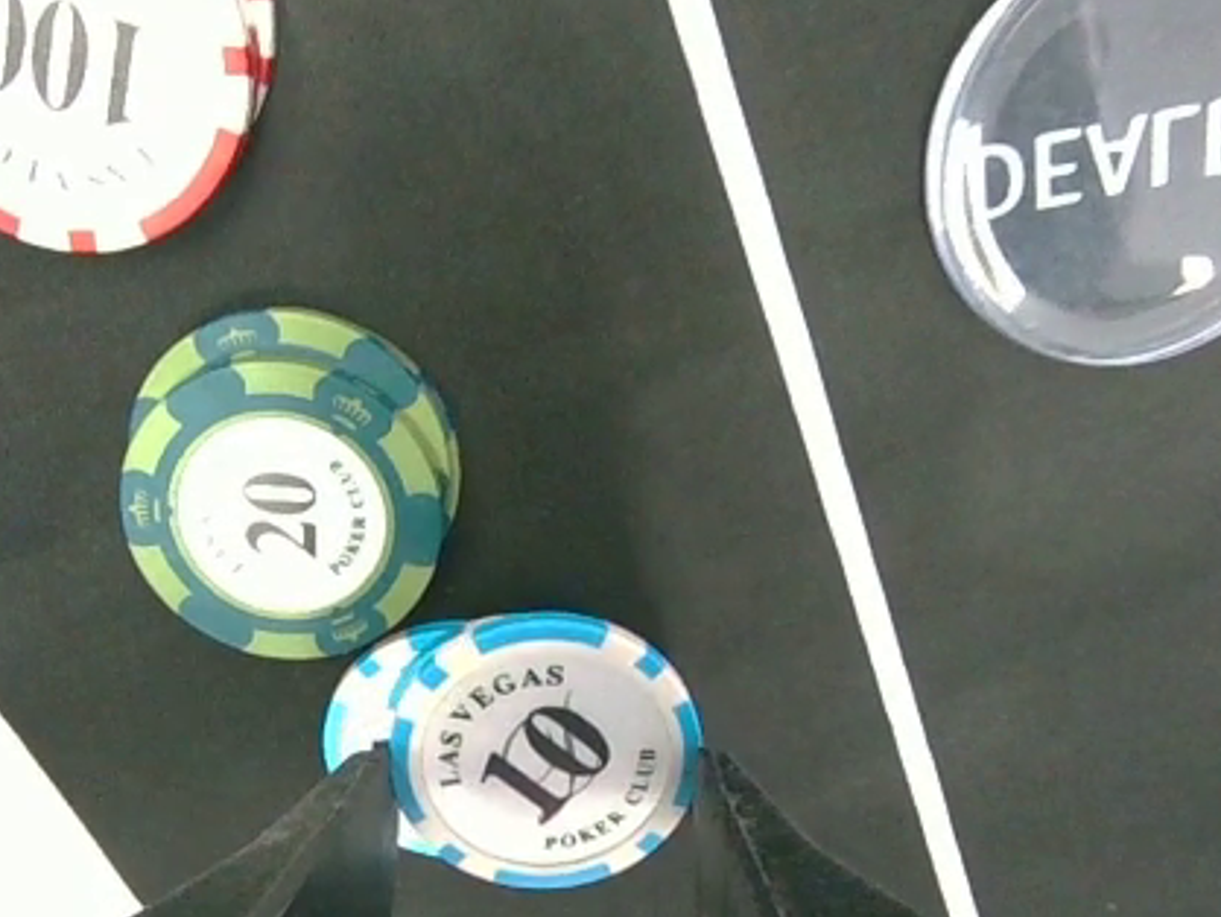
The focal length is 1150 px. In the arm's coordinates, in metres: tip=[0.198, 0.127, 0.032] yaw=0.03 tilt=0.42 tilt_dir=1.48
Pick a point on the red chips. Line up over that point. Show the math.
Red chips: pixel (62, 65)
Where the gripper would land: (551, 777)
Error right in the image ≈ -0.048 m
Error up in the image ≈ 0.085 m
Image right, in the arm's axes = (cos(yaw), sin(yaw)) = (cos(0.03), sin(0.03)) = (1.000, 0.030)
Image up, in the arm's axes = (-sin(yaw), cos(yaw)) = (-0.030, 1.000)
Move = error right × image right + error up × image up = -0.048 × (1.000, 0.030) + 0.085 × (-0.030, 1.000) = (-0.051, 0.084) m
Goal = tip + move = (0.198, 0.127) + (-0.051, 0.084) = (0.147, 0.211) m
Length of the move = √((-0.051)² + 0.084²) = 0.098 m
Lined up before moving (within 0.02 m)? 0.098 ≥ 0.02, so no
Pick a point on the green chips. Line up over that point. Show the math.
Green chips: pixel (284, 489)
Where the gripper would land: (551, 777)
Error right in the image ≈ -0.031 m
Error up in the image ≈ 0.037 m
Image right, in the arm's axes = (cos(yaw), sin(yaw)) = (cos(0.03), sin(0.03)) = (1.000, 0.030)
Image up, in the arm's axes = (-sin(yaw), cos(yaw)) = (-0.030, 1.000)
Move = error right × image right + error up × image up = -0.031 × (1.000, 0.030) + 0.037 × (-0.030, 1.000) = (-0.032, 0.036) m
Goal = tip + move = (0.198, 0.127) + (-0.032, 0.036) = (0.166, 0.163) m
Length of the move = √((-0.032)² + 0.036²) = 0.048 m
Lined up before moving (within 0.02 m)? 0.048 ≥ 0.02, so no
